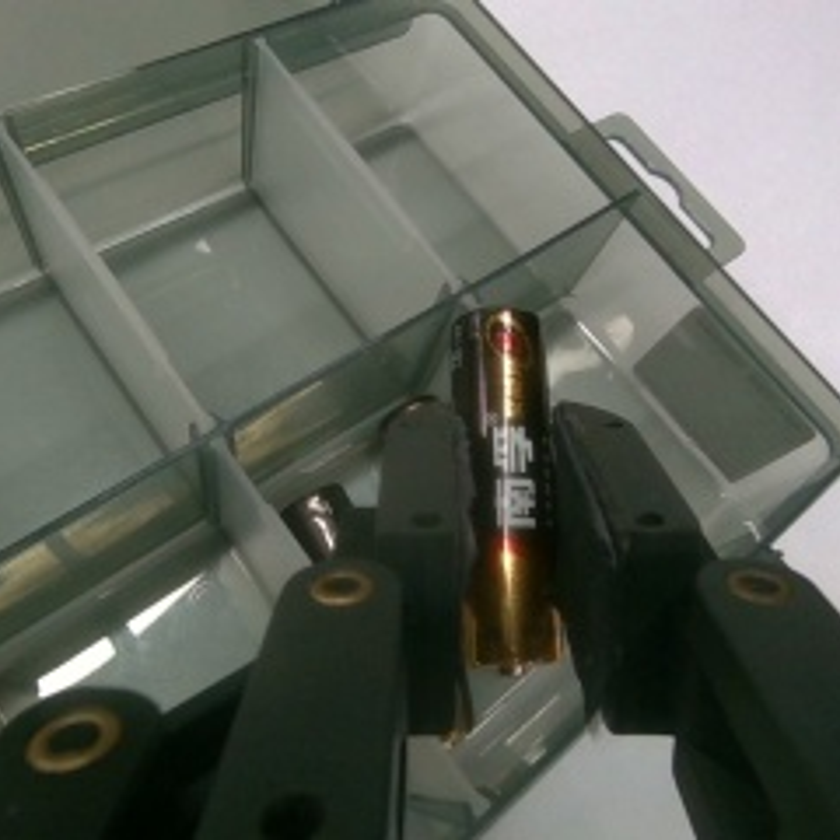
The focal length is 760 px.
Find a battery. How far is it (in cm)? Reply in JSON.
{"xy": [498, 390], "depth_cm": 9.0}
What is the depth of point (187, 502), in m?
0.126
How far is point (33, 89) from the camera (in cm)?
17.0
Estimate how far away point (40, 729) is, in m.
0.058
